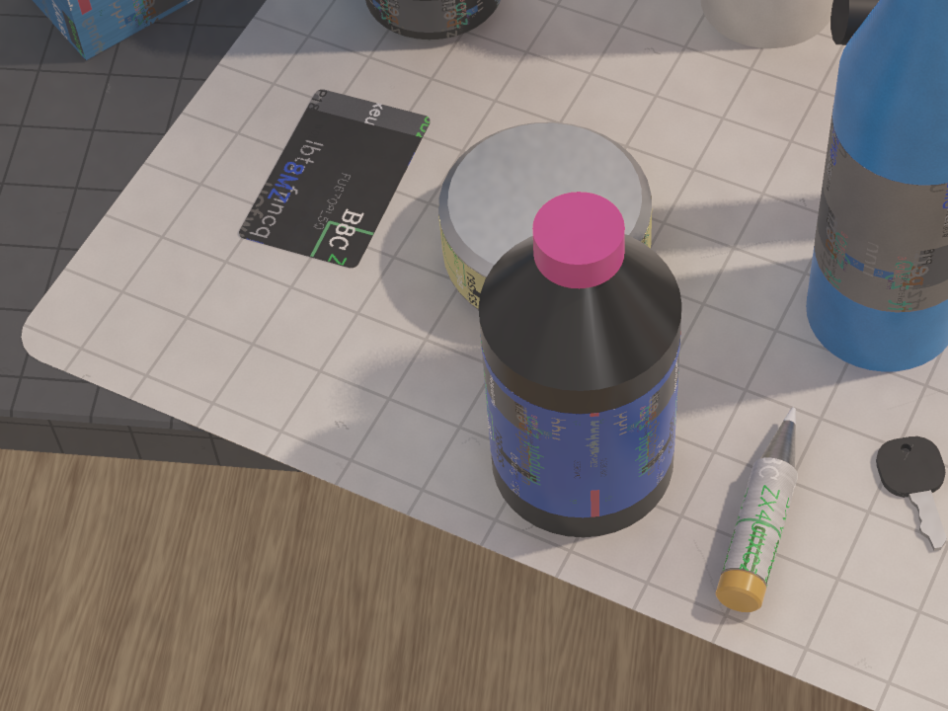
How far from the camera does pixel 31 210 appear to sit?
0.87m

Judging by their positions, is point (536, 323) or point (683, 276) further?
point (683, 276)

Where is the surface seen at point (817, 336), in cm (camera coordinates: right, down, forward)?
(13.5, -0.8, 80.8)

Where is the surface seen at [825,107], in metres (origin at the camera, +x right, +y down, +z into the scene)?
(0.150, -0.106, 0.876)

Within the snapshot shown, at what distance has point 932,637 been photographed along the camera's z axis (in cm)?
73.3

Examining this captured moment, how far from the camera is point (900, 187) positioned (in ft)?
2.32

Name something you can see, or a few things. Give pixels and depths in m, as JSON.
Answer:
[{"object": "bottle", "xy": [581, 370], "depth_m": 0.679}, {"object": "key", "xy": [915, 480], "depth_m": 0.766}]

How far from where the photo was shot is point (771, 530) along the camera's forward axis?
0.74m

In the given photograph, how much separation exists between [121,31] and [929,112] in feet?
1.29

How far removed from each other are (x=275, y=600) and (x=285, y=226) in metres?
0.65

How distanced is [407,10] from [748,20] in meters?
0.15

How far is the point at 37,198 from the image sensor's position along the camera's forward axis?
2.856 feet

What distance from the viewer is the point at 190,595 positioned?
4.809ft

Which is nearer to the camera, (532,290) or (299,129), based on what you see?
(532,290)

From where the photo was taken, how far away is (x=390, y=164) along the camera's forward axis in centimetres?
86.9

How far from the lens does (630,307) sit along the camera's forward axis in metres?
0.68

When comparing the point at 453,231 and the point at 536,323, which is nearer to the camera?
the point at 536,323

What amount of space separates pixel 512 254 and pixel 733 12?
0.774ft
